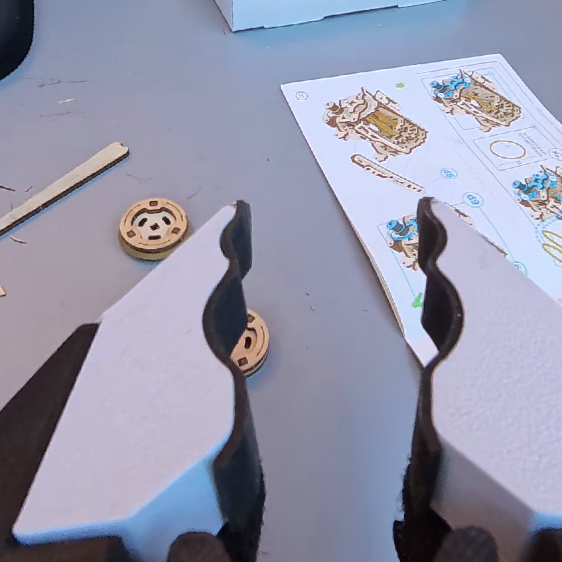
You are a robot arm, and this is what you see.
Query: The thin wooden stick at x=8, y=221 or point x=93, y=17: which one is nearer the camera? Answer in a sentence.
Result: It's the thin wooden stick at x=8, y=221.
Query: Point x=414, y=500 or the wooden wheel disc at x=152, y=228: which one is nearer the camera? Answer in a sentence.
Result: It's point x=414, y=500.
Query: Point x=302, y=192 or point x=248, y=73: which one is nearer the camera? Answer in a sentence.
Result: It's point x=302, y=192.
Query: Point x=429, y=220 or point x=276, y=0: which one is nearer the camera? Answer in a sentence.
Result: It's point x=429, y=220.
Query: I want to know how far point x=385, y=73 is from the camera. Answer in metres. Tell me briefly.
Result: Maybe 0.291m.
